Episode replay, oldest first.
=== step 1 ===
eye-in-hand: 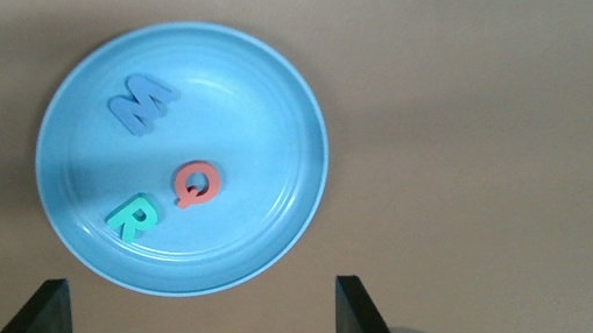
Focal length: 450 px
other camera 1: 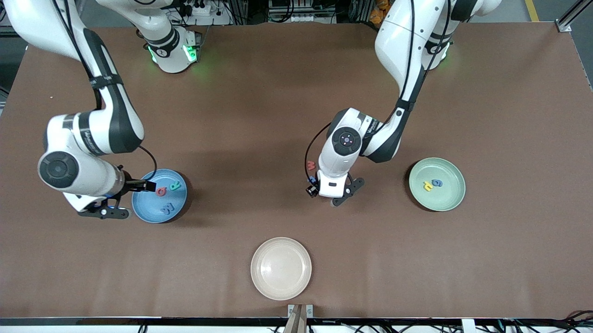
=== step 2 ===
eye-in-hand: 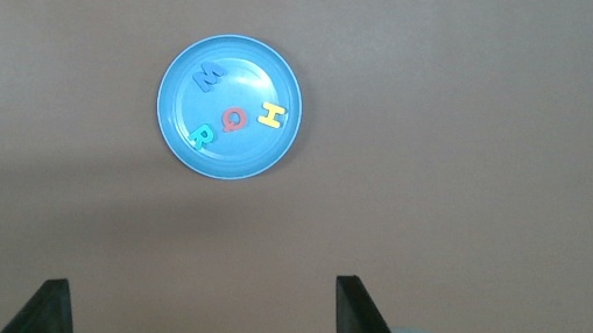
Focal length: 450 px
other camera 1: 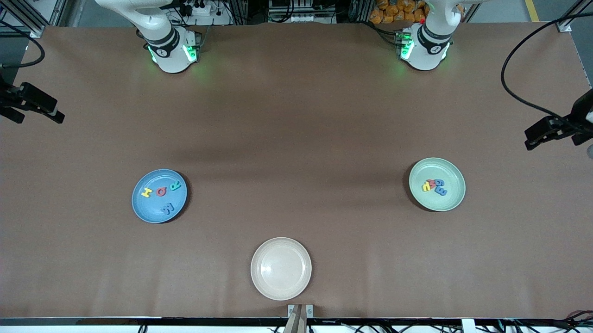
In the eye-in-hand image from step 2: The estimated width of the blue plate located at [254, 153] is 7.9 inches.
